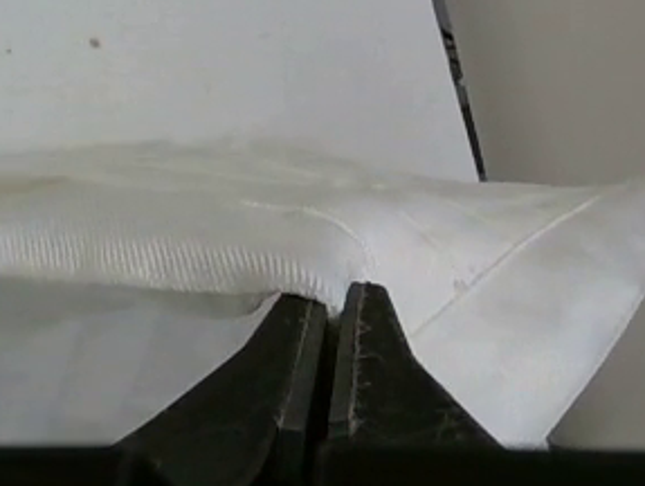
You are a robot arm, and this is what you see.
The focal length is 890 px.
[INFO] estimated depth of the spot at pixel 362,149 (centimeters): 68.4
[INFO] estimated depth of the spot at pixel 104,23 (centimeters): 50.6
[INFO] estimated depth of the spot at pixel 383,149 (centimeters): 70.7
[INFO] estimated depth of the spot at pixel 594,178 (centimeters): 85.0
